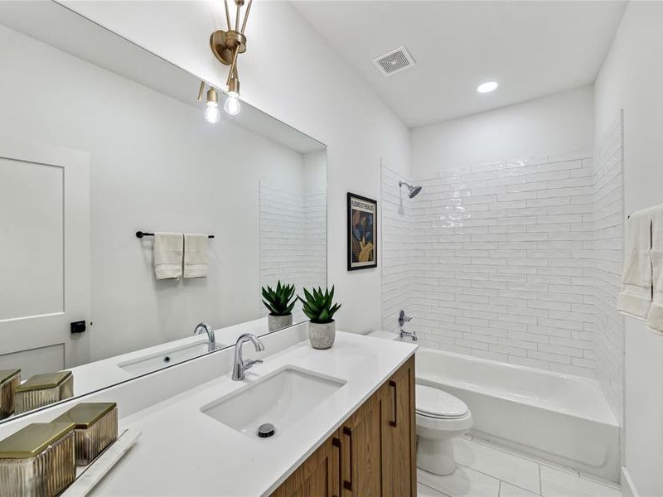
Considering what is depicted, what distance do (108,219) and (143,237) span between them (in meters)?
0.12

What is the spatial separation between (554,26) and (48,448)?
293cm

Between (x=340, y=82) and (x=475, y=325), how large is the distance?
8.38 feet

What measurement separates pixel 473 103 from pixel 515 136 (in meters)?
0.50

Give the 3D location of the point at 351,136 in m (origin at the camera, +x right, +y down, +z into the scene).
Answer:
(0.15, -0.85, 2.29)

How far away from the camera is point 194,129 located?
1202 mm

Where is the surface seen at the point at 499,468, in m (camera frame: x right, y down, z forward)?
(1.10, 1.45, 2.00)

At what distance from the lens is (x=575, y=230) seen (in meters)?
2.64

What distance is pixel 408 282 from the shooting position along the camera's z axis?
10.7 ft

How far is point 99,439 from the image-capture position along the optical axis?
2.29 feet

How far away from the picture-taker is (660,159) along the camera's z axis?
51.4 inches

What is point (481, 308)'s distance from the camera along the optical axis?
3.02 metres

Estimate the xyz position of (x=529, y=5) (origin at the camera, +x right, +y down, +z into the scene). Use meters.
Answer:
(1.12, -1.38, 1.73)

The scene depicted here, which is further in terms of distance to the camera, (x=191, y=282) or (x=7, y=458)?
(x=191, y=282)

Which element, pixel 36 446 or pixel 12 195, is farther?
pixel 12 195

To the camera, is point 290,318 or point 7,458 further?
point 290,318

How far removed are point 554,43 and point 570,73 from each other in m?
0.50

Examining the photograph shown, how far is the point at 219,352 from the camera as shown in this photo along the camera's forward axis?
124 centimetres

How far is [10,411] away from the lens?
717 millimetres

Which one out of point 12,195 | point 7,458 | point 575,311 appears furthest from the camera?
point 575,311

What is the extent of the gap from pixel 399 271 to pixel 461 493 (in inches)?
68.8

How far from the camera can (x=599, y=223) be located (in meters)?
2.38

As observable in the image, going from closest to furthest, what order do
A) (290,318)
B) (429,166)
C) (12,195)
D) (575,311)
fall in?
(12,195), (290,318), (575,311), (429,166)
